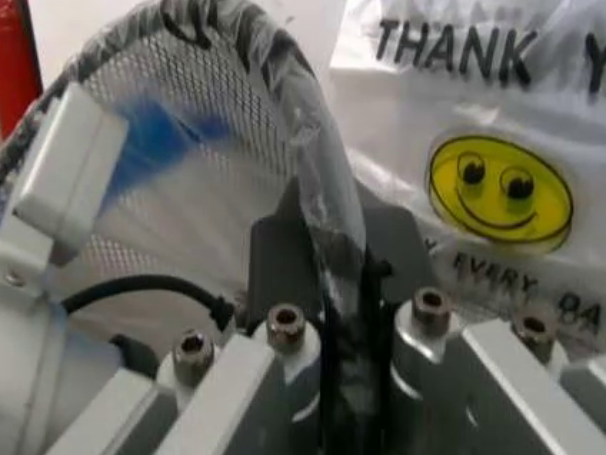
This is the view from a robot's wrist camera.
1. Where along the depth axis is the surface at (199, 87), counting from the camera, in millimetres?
160
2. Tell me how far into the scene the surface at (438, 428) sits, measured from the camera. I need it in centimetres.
9
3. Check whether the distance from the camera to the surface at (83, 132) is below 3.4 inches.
no
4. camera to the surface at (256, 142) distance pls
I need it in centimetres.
16
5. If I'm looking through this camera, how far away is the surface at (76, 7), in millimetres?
688
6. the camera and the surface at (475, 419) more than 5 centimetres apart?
yes
